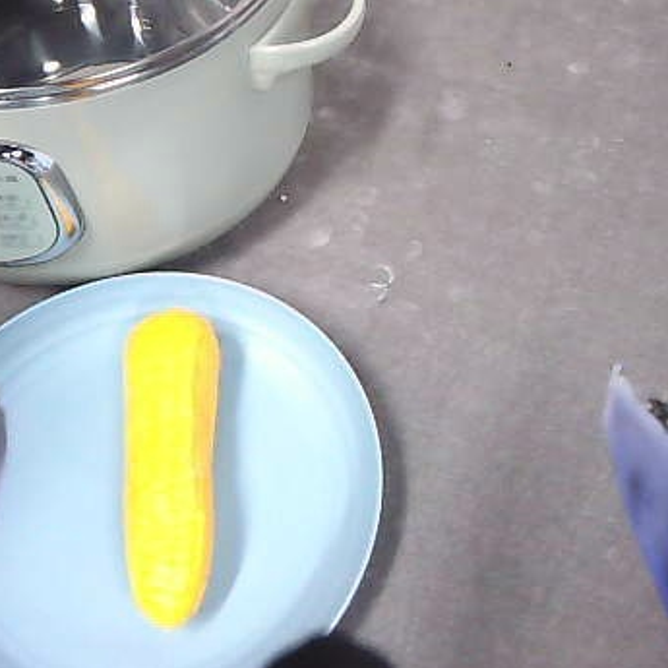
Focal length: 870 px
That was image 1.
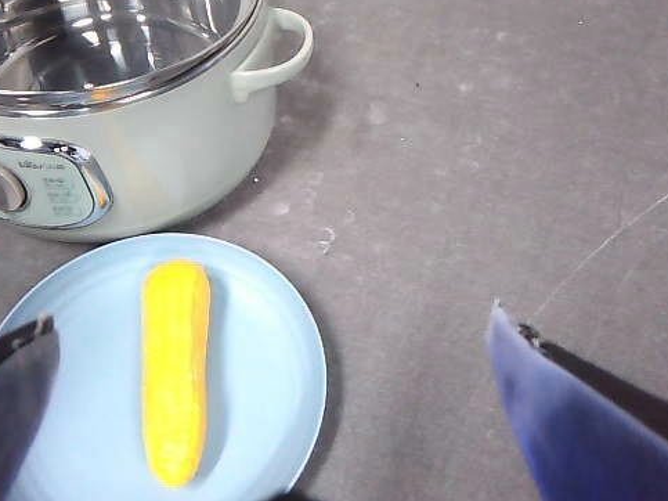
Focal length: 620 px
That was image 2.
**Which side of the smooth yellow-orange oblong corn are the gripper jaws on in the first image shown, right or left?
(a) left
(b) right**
(b) right

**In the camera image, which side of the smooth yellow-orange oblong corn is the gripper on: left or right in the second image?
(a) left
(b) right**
(b) right

